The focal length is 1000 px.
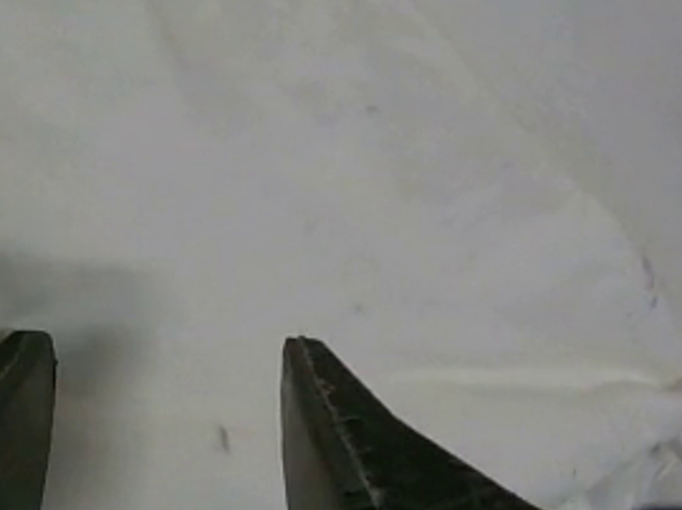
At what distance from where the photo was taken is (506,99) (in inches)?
10.55

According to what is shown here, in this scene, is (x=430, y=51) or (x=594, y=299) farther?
(x=594, y=299)

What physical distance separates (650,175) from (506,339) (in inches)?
5.19

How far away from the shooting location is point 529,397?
0.332 m

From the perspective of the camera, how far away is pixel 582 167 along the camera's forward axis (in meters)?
0.331

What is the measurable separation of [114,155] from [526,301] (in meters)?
0.180

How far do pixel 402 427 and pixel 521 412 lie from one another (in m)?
0.226

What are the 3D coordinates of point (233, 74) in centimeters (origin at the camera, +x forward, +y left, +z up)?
(16.3, 1.8, 3.0)

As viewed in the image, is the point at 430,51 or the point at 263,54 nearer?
the point at 263,54

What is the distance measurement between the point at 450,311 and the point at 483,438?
6.0 cm

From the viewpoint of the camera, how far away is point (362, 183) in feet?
0.671

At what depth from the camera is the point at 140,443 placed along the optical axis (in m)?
0.169

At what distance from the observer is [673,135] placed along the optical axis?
40.6cm

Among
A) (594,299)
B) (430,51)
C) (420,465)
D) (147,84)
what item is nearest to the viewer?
(420,465)

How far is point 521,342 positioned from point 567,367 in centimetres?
5.1

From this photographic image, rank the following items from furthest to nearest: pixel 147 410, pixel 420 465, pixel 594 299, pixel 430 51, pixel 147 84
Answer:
1. pixel 594 299
2. pixel 430 51
3. pixel 147 410
4. pixel 147 84
5. pixel 420 465

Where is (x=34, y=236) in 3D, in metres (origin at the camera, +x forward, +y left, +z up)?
(0.139, 0.044, 0.003)

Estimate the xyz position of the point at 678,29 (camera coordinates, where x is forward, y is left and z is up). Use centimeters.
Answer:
(37.1, -11.9, 8.0)

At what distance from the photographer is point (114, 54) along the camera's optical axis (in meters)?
0.142

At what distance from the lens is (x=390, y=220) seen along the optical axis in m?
0.219

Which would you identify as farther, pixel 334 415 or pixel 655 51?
pixel 655 51

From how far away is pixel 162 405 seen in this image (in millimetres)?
172

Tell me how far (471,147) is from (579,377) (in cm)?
16.0
